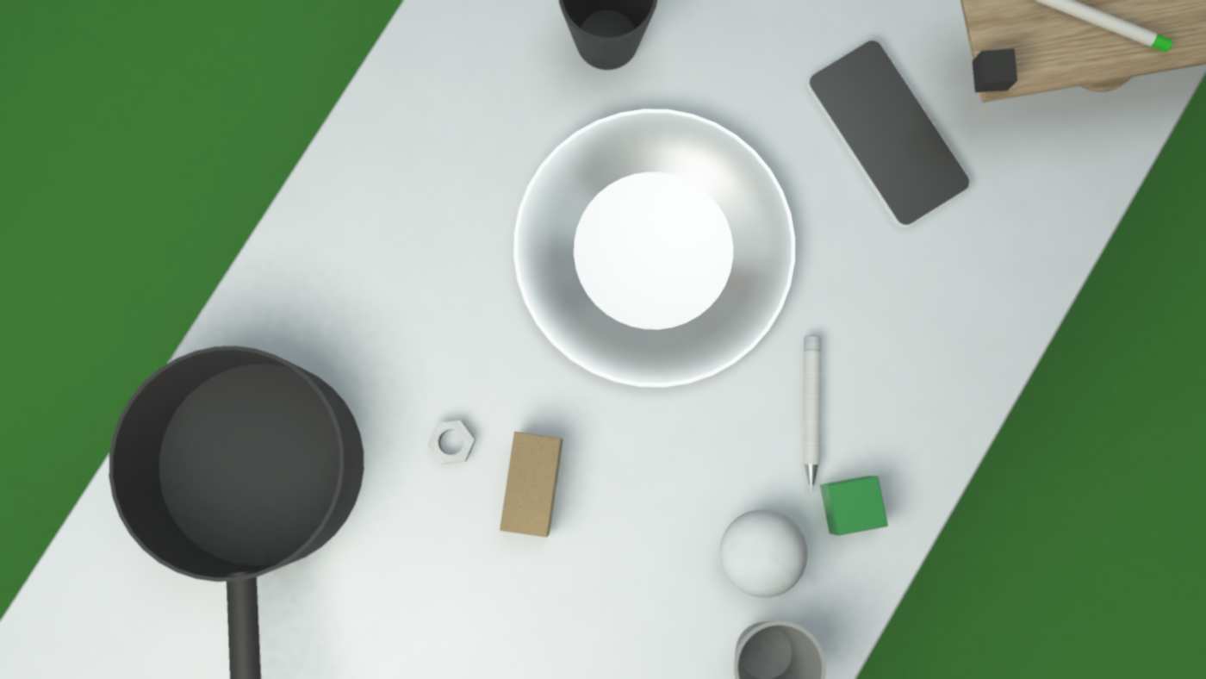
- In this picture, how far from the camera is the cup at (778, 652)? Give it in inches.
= 39.7
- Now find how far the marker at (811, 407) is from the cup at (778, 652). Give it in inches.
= 7.6
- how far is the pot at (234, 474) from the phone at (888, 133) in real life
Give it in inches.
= 23.3
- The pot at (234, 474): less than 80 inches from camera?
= yes
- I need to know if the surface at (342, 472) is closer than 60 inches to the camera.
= yes
